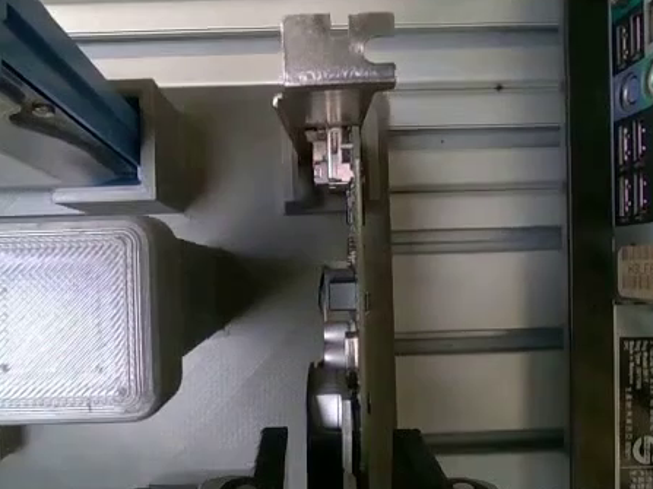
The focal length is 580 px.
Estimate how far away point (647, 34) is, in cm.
18.0
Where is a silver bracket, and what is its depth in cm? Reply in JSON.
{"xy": [333, 59], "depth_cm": 9.8}
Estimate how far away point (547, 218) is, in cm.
22.1
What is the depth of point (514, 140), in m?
0.221
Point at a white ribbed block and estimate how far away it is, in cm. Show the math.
Location: (54, 320)
Endpoints: (66, 217), (71, 422)
Apparent span = √((71 - 66)² + (422 - 217)²) = 205 px
Actual span ≈ 2.8 cm
Depth = focal length × actual span / apparent span = 580 × 2.8 / 205 = 7.9 cm
